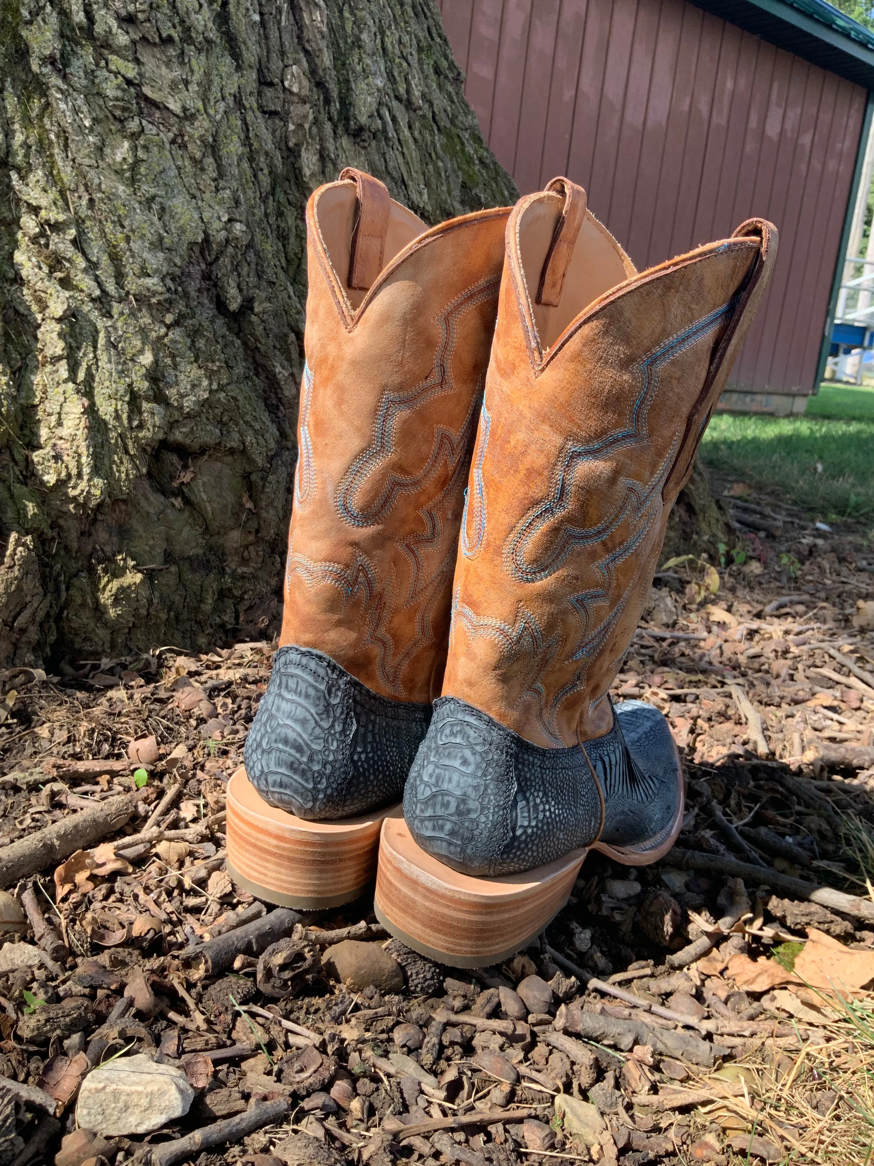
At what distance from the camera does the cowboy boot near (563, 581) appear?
Estimated at 520 mm.
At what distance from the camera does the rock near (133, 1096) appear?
Estimated at 462 mm.
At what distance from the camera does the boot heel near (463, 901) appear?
Estimated at 528 mm.
